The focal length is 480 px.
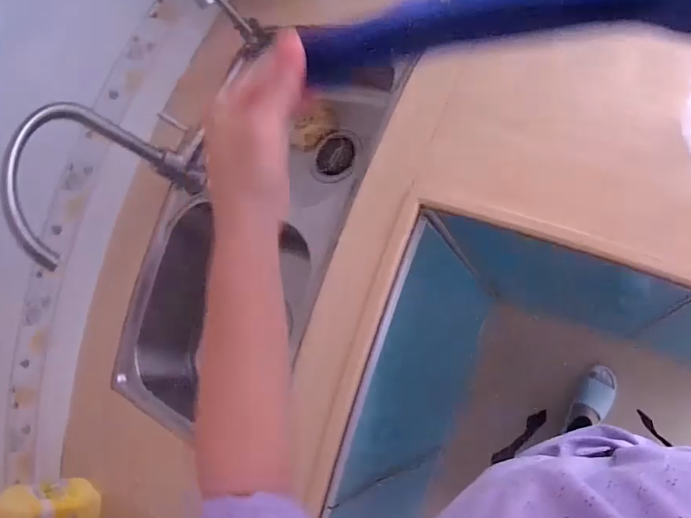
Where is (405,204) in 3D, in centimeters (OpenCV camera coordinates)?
(7.5, -7.1, 61.0)

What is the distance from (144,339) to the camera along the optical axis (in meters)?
0.785

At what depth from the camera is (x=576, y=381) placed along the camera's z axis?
3.531 feet

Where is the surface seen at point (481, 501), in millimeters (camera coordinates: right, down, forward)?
(83, 160, 276)

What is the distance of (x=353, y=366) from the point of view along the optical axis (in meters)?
0.588

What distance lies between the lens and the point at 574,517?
220 mm

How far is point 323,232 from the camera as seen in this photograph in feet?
2.172

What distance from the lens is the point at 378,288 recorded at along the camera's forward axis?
23.46 inches

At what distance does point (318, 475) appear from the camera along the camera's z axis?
585 mm

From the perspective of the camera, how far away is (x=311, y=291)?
2.122 ft

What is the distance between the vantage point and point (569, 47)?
598 millimetres
